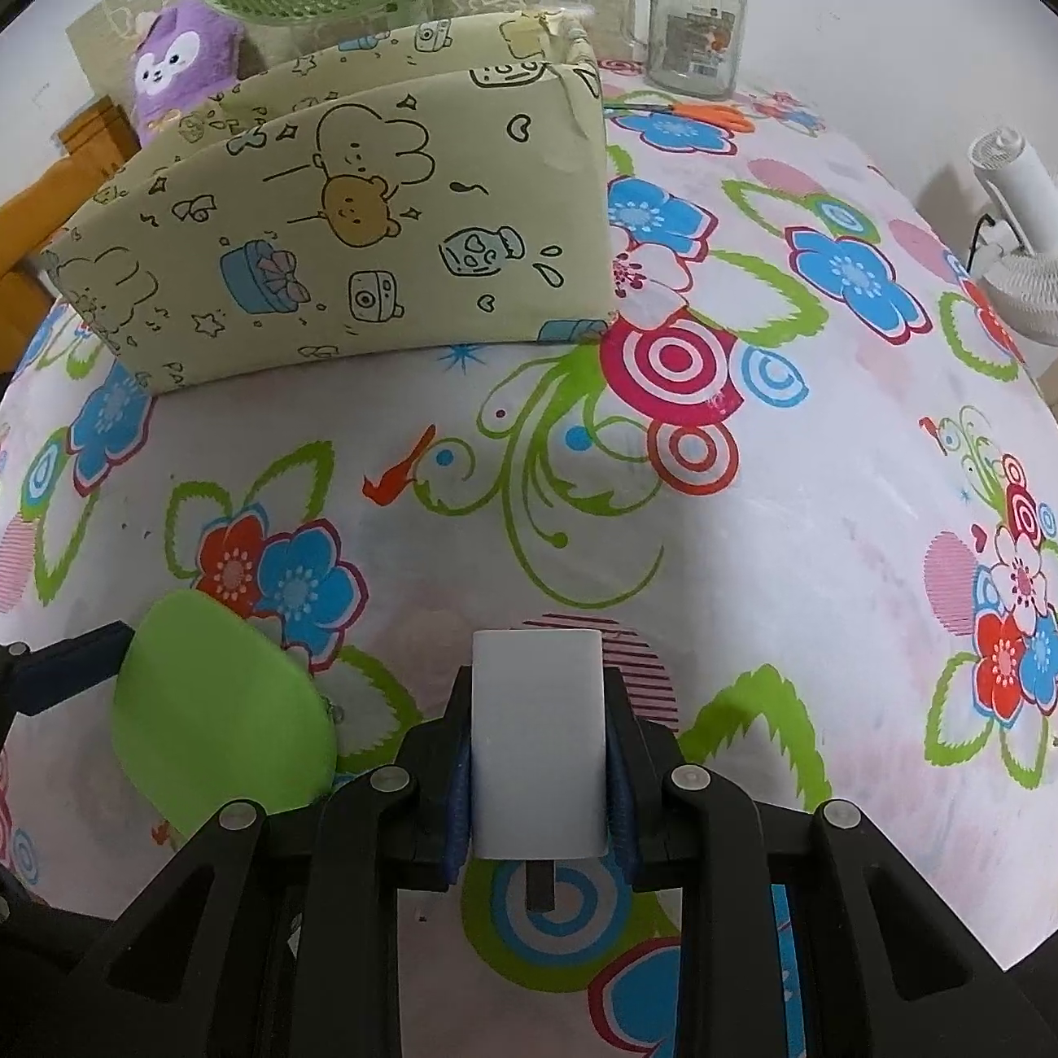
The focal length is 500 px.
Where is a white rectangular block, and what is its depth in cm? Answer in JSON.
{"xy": [539, 684], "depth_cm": 9.2}
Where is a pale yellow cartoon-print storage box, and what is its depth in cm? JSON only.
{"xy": [408, 189], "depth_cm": 9.8}
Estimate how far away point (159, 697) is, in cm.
12.2
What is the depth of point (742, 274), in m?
0.176
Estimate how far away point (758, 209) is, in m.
0.197
